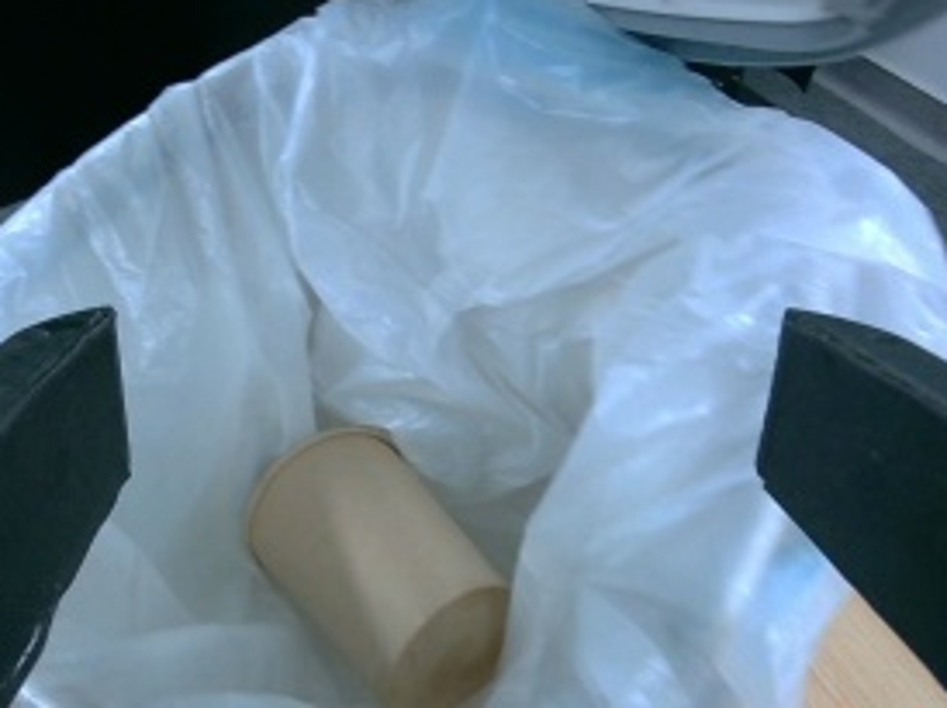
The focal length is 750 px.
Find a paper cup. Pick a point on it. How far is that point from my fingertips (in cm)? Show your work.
Where the fingertips would meet: pixel (434, 336), depth ≈ 11.2 cm
Paper cup: pixel (364, 550), depth ≈ 24.2 cm
Ahead = object depth − fingertip depth = 24.2 − 11.2 = 13.0 cm
Right of the fingertips ≈ -1.2 cm
Down from the fingertips ≈ 7.7 cm
Straight-line distance = √(ahead² + right² + down²) = √(13.0² + (-1.2)² + 7.7²) = 15.2 cm
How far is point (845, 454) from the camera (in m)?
0.08
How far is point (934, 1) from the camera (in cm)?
14.1
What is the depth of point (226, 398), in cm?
24.1
